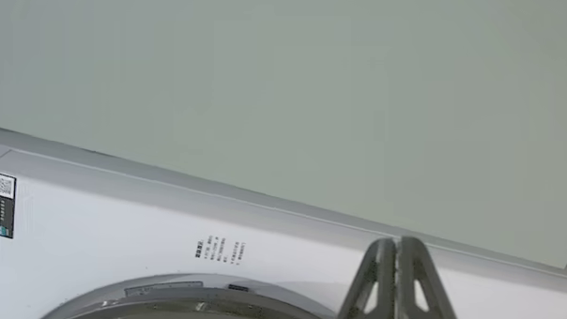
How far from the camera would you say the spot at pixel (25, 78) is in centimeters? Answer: Approximately 48.8 centimeters.
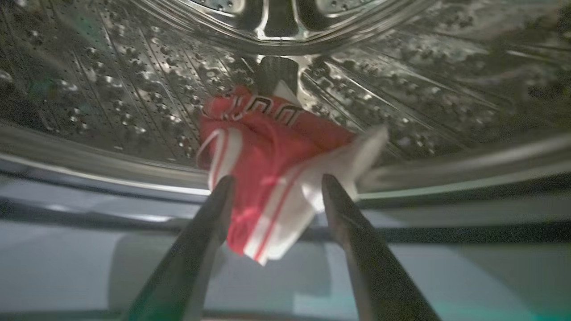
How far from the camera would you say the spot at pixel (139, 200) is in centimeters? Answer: Approximately 15.1 centimeters.
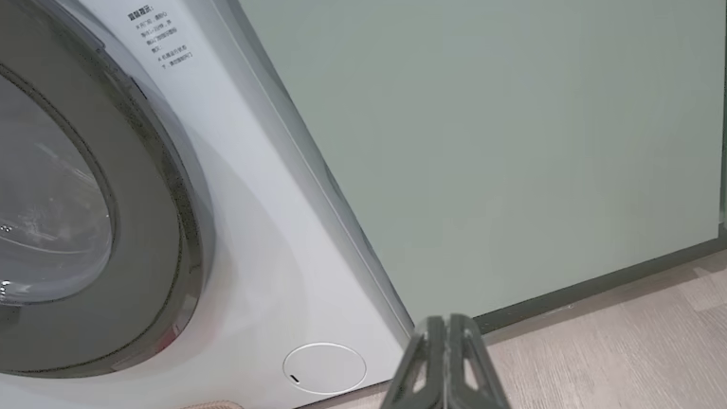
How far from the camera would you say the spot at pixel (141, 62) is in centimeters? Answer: Approximately 46.8 centimeters.
